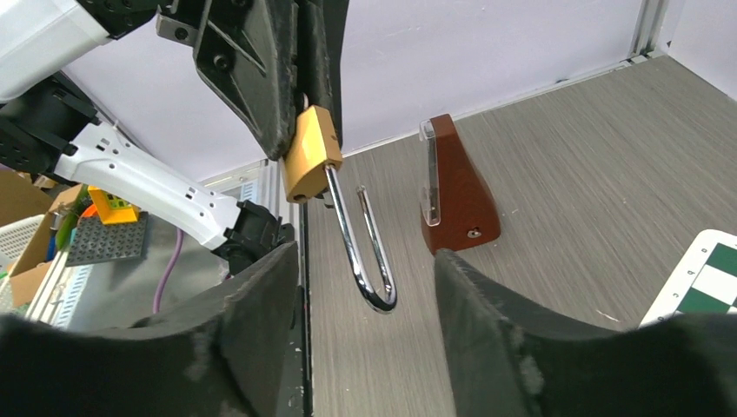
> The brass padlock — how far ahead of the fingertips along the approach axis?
The forward distance from the fingertips along the approach axis to the brass padlock is 2.1 centimeters.
